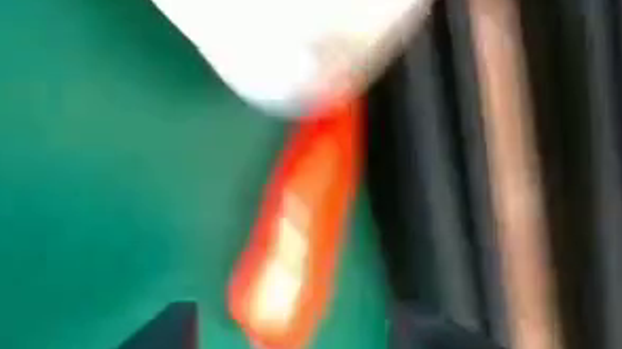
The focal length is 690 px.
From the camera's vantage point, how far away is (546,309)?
0.656 feet

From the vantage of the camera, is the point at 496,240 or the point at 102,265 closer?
the point at 102,265

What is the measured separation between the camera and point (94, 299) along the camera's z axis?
0.139 m

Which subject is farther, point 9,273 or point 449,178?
point 449,178

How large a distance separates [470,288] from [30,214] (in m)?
0.101

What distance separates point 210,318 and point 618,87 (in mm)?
124

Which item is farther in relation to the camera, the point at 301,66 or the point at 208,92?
the point at 208,92

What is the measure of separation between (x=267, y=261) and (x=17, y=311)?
5.2 centimetres

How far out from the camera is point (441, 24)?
152mm

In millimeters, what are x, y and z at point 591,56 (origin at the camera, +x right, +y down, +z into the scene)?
(71, -30, 186)

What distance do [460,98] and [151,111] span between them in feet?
0.220

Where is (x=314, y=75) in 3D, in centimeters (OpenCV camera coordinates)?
(0.0, -1.7, 12.3)

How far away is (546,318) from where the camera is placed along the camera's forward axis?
200 mm

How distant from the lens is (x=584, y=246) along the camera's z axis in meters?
0.201

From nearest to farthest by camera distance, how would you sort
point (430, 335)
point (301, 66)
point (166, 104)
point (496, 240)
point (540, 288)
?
1. point (430, 335)
2. point (301, 66)
3. point (166, 104)
4. point (496, 240)
5. point (540, 288)

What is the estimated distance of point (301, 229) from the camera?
15.0 centimetres

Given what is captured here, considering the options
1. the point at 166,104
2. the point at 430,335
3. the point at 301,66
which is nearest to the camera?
the point at 430,335

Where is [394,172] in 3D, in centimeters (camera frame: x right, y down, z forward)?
(1.9, 0.0, 16.3)

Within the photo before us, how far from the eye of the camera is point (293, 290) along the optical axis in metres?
0.147

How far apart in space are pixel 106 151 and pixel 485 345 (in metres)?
0.085

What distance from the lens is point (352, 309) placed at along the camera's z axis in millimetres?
176

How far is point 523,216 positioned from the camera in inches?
7.57

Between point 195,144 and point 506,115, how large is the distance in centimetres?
8.4
